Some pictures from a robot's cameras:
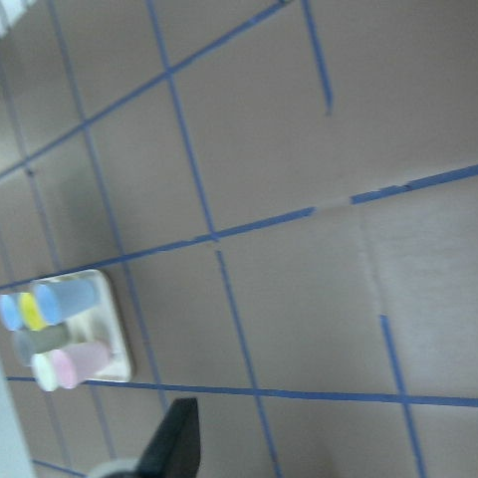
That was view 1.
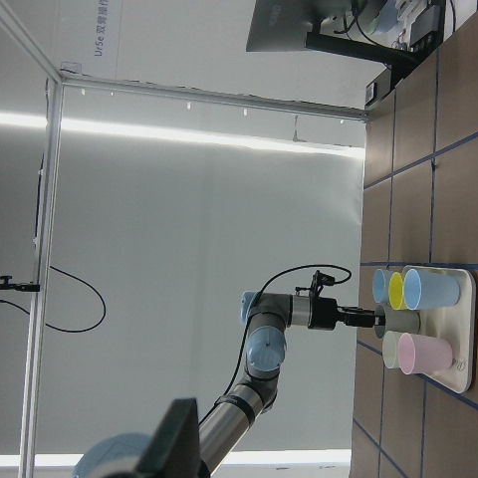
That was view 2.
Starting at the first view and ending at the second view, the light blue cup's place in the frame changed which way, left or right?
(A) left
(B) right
(B)
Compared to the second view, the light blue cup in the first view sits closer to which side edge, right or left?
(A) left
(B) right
(A)
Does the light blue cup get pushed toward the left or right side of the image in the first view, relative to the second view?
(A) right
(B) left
(B)
